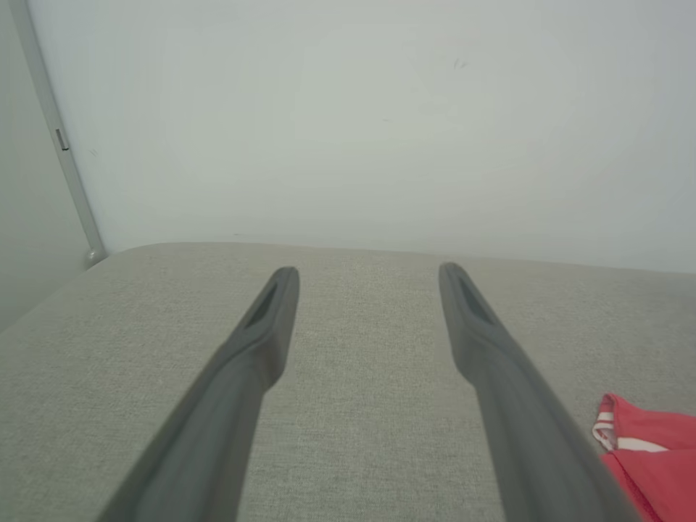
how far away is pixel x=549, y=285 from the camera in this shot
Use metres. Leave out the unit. 0.427
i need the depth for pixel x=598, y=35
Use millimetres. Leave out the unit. 480
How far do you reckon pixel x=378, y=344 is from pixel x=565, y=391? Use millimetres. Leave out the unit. 163
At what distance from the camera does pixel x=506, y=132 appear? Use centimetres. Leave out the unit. 56.5
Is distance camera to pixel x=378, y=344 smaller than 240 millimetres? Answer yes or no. No.
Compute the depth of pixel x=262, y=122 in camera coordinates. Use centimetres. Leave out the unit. 60.9
